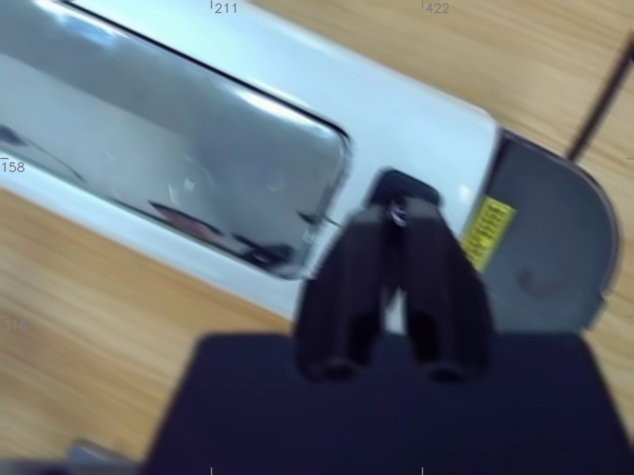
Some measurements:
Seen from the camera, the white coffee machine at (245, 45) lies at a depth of one hundred forty-three millimetres.
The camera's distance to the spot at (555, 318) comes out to one hundred seventy-six millimetres.
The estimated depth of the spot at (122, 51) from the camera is one hundred forty-two millimetres.
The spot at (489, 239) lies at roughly one hundred seventy-six millimetres from the camera.
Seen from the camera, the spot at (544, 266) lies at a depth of one hundred seventy-three millimetres.
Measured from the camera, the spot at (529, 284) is one hundred seventy-six millimetres away.
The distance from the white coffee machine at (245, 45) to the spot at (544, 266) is one hundred thirty-seven millimetres.
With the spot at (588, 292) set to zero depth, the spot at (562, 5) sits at one hundred twenty-five millimetres.
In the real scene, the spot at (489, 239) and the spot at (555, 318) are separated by forty-four millimetres, point to point.
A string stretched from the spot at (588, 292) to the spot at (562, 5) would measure two hundred thirty-five millimetres.
